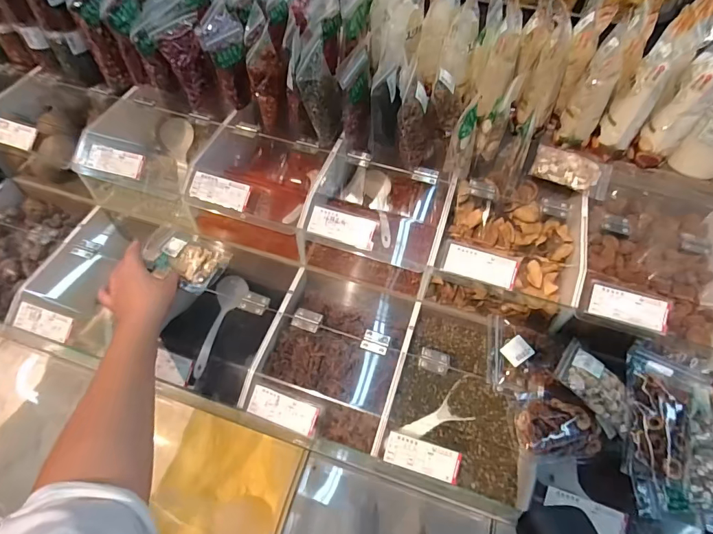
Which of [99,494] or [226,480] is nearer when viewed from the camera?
[99,494]

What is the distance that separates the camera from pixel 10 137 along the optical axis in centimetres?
69.9

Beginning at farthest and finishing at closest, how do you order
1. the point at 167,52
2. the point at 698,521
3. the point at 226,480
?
the point at 226,480, the point at 167,52, the point at 698,521

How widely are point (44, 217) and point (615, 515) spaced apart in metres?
1.019

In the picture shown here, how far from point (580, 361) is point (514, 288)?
0.407ft

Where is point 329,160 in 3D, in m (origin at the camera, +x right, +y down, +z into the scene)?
(-0.043, -0.169, 0.667)

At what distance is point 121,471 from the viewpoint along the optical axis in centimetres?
39.5

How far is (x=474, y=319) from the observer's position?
0.646 meters

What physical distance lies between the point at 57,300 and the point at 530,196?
2.648ft

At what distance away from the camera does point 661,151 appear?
2.102 feet

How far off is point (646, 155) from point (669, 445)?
1.398 ft

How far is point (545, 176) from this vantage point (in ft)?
2.100

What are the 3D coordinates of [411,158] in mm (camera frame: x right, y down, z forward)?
(84, -167, 644)

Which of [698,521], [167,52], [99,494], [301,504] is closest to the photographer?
[99,494]

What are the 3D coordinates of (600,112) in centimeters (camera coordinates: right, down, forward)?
(37.0, -23.5, 63.7)

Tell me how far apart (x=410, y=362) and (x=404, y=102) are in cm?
37.7

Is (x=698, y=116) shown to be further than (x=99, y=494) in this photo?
Yes

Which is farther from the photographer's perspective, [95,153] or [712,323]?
[95,153]

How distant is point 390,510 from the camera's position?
0.859 metres

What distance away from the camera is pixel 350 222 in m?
0.610

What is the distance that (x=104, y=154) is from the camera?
2.189ft

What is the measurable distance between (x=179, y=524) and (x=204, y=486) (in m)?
0.110

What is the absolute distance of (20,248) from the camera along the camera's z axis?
0.728 meters
